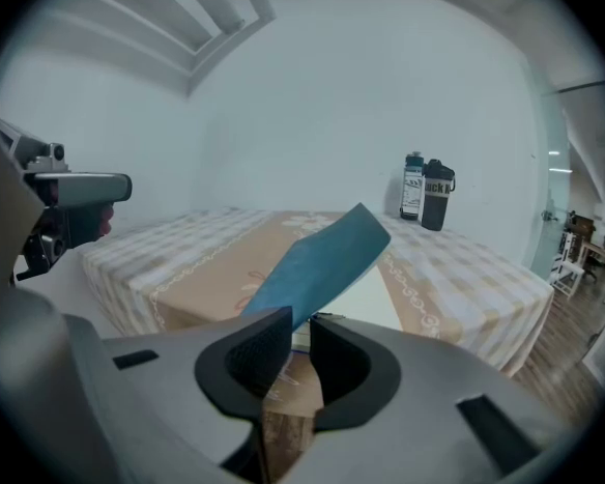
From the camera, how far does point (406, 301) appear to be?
6.08 inches

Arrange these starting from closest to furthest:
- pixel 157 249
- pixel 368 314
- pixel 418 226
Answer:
1. pixel 368 314
2. pixel 157 249
3. pixel 418 226

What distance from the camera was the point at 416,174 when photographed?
1.562ft

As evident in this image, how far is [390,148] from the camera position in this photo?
557 millimetres

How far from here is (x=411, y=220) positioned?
52.5cm

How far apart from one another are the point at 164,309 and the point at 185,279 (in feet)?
0.177

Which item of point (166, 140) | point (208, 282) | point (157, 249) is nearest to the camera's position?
point (208, 282)

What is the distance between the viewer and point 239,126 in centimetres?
60.4

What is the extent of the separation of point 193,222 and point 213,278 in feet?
1.482

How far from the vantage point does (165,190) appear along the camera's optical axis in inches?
23.70

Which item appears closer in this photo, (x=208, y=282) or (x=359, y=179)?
(x=208, y=282)

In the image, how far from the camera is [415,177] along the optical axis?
1.583ft

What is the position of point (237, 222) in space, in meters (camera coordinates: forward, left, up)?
(0.506, 0.221, 0.066)

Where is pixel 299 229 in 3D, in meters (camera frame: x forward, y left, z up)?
(0.426, 0.007, 0.034)

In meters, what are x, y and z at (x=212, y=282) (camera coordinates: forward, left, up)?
(0.191, 0.120, -0.056)

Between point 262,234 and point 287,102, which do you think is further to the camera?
point 287,102

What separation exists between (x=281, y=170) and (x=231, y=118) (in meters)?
0.381

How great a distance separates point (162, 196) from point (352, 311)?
35.68 inches

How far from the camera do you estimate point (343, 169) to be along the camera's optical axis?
614mm

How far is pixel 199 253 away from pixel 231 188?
0.546 m

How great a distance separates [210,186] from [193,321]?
31.09 inches

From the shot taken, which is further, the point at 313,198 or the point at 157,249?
the point at 313,198

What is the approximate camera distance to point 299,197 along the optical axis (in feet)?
2.222
